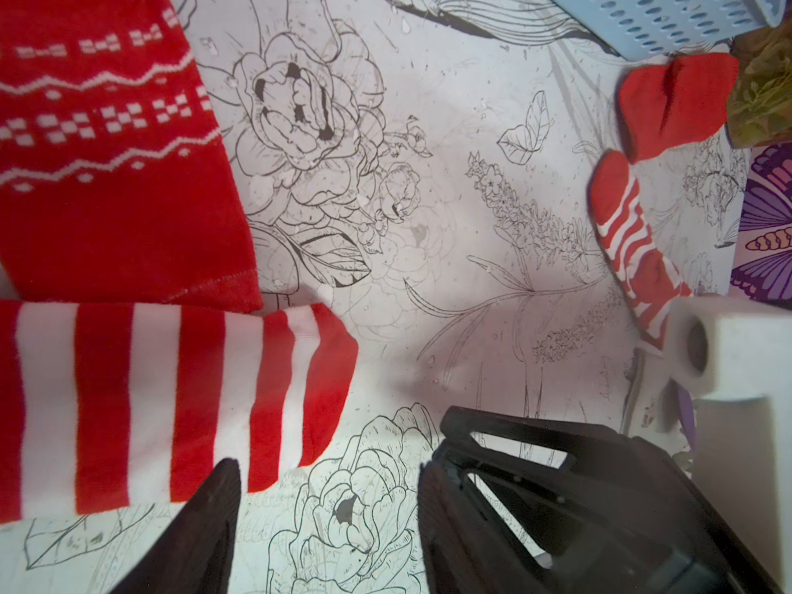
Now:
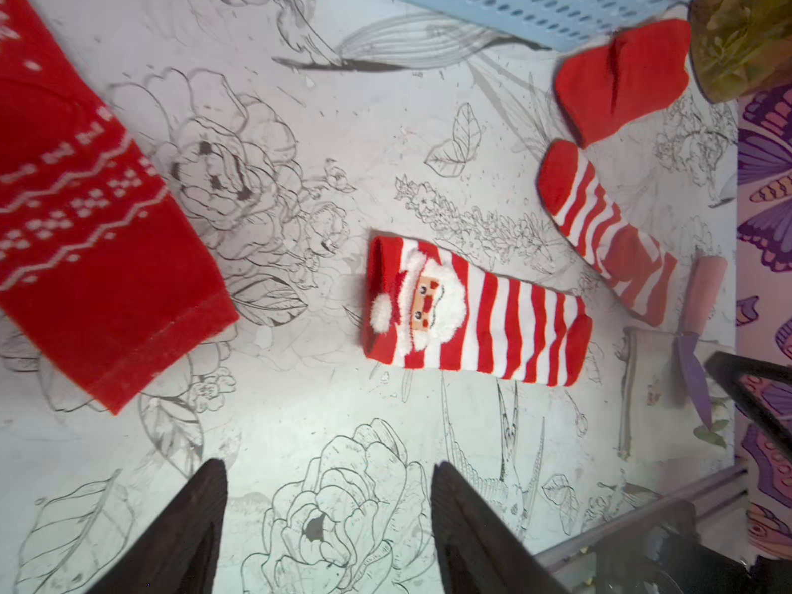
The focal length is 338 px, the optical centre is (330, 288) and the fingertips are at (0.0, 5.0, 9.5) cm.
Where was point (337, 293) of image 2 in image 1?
[400, 263]
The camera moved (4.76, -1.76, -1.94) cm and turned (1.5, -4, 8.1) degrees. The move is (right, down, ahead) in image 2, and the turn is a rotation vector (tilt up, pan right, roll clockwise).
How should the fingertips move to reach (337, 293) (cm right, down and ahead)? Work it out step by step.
Same point in image 1: (400, 263)
Lens distortion: small
With the camera's turn undone = (400, 263) rotated by (-1.5, 4, -8.1) degrees = (421, 260)
Disparity in x = 421 - 337 = 84 px
Pixels from centre = 421 - 330 = 91 px
Depth = (focal length · move right - pixels from centre · move ahead) / disparity = (338 · 4.76 - 91 · (-1.94)) / 84 = (1608.88 - (-176.54)) / 84 = 1785.42 / 84 = 21.3 cm
Right of the camera = (x - centre x) · depth / focal length = (337 - 330) · 21.3 / 338 = 0.4 cm
Down from the camera = (y - centre y) · depth / focal length = (293 - 288) · 21.3 / 338 = 0.3 cm
Offset = (right, down, depth) - fingertips = (0.4, 0.3, 21.3) - (0.0, 5.0, 9.5) = (0.4, -4.7, 11.8) cm
Is that point where the fingertips would close? no
